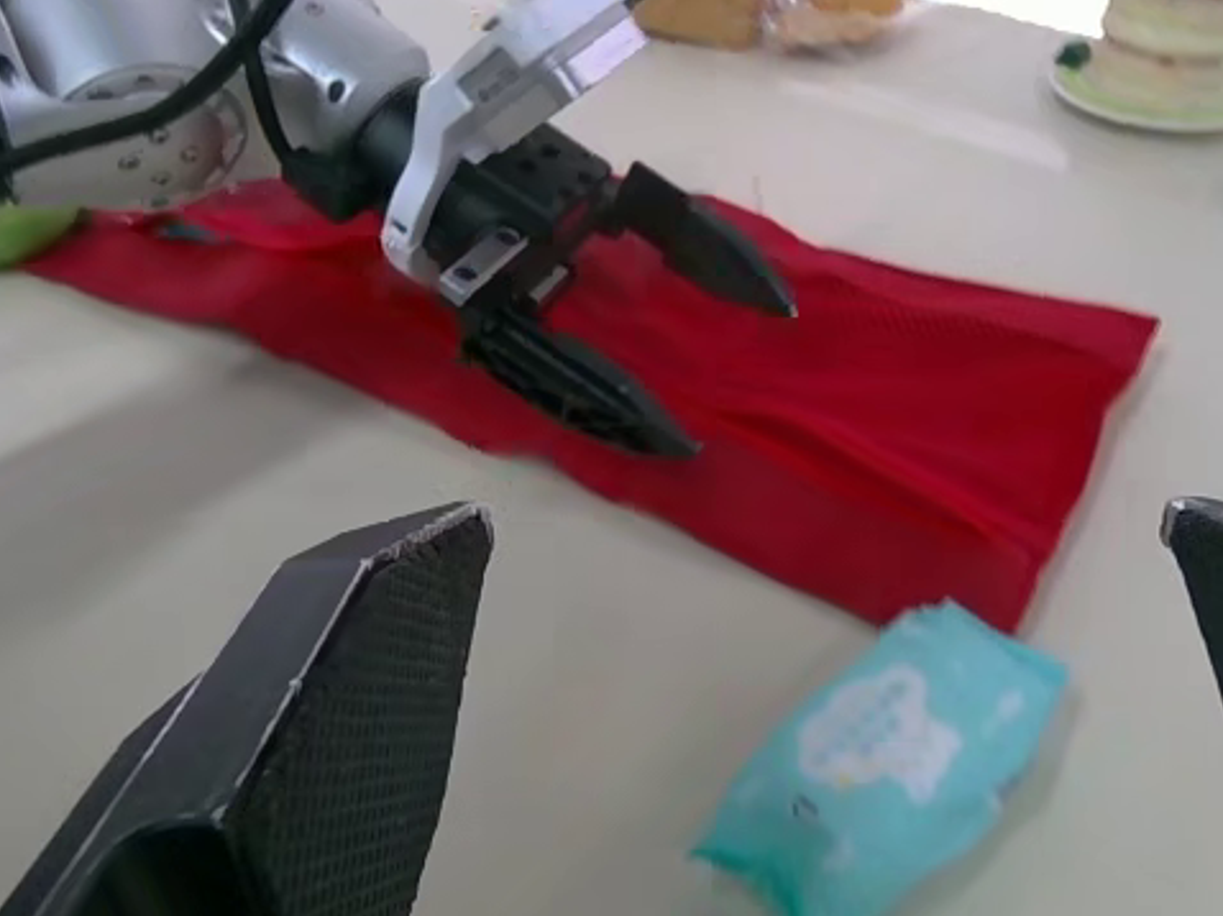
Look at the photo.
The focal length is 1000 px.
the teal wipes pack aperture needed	4.9 centimeters
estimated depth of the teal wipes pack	22.7 centimeters
